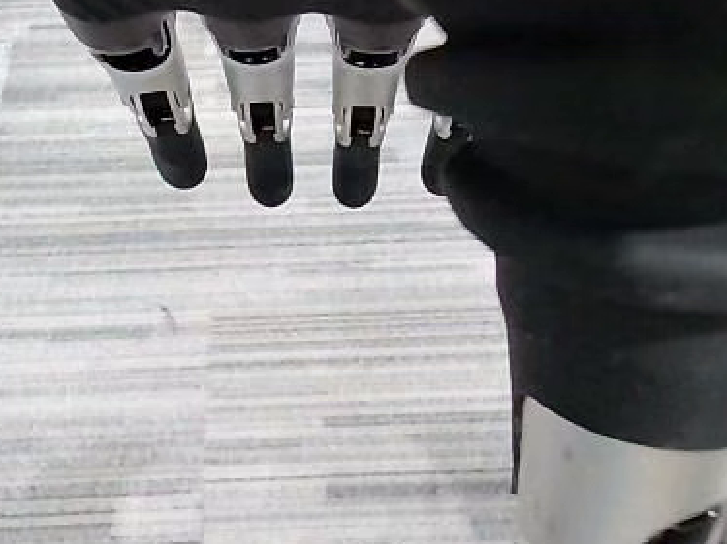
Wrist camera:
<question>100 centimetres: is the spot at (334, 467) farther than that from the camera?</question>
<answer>nope</answer>
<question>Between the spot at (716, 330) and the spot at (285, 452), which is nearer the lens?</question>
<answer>The nearer to the camera, of the spot at (285, 452) and the spot at (716, 330), is the spot at (716, 330).</answer>
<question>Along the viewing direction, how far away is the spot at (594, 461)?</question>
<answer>Looking through the camera, the spot at (594, 461) is about 8 centimetres away.</answer>
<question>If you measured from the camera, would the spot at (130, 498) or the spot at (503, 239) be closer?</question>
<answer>The nearer to the camera, of the spot at (130, 498) and the spot at (503, 239), is the spot at (503, 239).</answer>
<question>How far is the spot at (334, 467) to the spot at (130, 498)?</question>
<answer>The segment joining the spot at (334, 467) and the spot at (130, 498) has a length of 20 centimetres.</answer>
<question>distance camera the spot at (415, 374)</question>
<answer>Along the camera's viewing axis, the spot at (415, 374) is 59 centimetres out.</answer>
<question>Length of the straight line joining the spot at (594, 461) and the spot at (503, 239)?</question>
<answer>A straight line from the spot at (594, 461) to the spot at (503, 239) would be 4 centimetres long.</answer>
